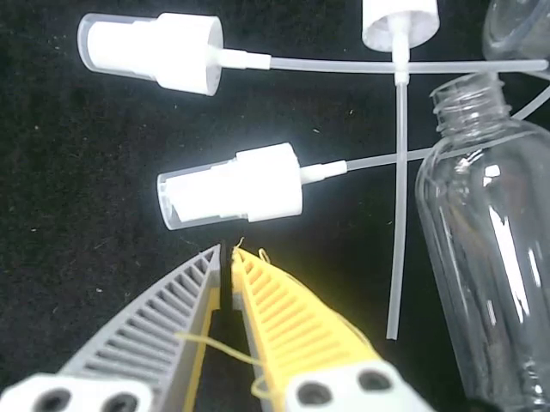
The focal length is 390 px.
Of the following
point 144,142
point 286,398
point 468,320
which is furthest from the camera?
point 144,142

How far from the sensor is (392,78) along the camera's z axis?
135 millimetres

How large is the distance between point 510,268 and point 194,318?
0.259 feet

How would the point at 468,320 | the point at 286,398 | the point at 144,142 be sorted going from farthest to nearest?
the point at 144,142 → the point at 468,320 → the point at 286,398

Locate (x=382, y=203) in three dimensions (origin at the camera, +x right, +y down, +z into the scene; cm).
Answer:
(4.0, 0.1, 13.2)

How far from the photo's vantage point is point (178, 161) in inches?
5.17

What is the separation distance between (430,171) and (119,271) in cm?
10.2

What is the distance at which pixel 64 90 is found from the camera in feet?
0.43

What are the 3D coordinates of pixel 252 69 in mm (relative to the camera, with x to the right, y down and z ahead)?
(-4, -45, 134)

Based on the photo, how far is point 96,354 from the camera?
82mm

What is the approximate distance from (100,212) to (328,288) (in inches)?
3.16

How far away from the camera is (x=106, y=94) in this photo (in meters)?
0.13

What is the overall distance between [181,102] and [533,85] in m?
0.12

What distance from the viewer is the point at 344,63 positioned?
0.430ft

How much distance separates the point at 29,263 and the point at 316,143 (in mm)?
104

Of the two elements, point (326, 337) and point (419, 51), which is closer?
point (326, 337)

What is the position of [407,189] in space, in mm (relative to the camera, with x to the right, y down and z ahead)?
(48, -4, 132)

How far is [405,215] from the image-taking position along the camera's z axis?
0.13 meters

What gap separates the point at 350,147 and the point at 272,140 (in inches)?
1.05

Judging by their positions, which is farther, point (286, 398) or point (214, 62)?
point (214, 62)

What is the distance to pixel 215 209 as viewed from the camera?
0.377ft

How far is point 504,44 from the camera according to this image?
12.0cm
